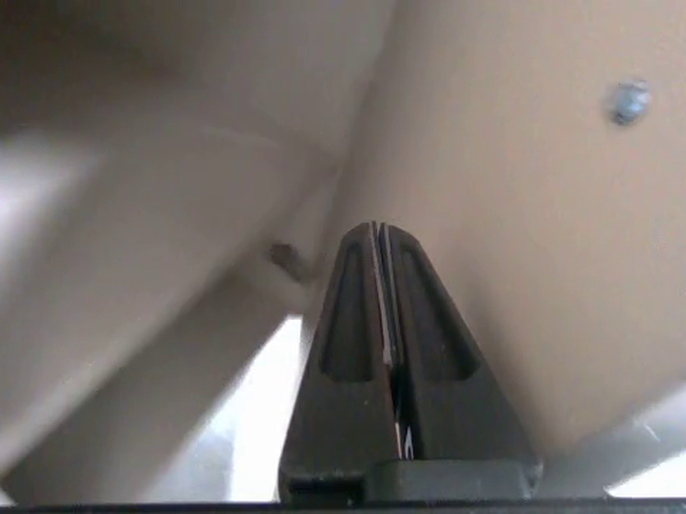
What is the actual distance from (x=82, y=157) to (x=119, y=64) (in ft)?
0.538

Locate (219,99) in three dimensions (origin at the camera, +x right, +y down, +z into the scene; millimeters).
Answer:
(-129, -165, 488)

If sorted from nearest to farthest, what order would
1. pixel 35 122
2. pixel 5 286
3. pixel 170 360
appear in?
pixel 5 286
pixel 35 122
pixel 170 360

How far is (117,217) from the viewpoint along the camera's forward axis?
1.178 feet

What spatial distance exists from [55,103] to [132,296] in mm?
241

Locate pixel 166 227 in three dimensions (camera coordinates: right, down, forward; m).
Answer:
(-0.139, -0.023, 0.367)

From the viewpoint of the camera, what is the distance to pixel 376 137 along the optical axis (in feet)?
1.359

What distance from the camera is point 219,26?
43.9cm

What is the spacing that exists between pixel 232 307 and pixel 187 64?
31.1 centimetres

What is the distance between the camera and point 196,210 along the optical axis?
1.274 feet

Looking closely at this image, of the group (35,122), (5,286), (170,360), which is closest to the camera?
(5,286)

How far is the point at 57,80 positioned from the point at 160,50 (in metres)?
0.104

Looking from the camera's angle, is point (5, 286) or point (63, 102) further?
point (63, 102)

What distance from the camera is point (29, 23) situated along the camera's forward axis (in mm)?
523

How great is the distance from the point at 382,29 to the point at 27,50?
0.381 m

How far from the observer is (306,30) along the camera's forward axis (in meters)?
0.401

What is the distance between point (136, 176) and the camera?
394 mm

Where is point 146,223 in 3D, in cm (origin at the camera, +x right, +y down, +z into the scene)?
(-15.3, -2.6, 36.4)

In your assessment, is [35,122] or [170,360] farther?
[170,360]

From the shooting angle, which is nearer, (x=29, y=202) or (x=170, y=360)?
(x=29, y=202)

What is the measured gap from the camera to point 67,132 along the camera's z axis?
41.3 cm

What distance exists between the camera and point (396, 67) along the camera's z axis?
1.246 ft

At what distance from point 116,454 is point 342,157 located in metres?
0.389
